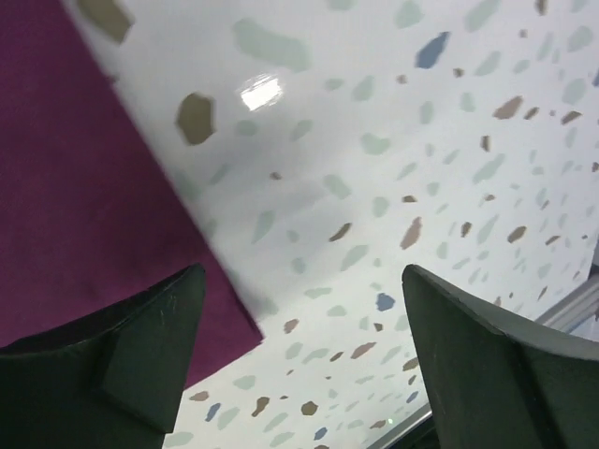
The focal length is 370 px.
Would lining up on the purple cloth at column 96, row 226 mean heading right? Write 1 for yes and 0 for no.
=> 0
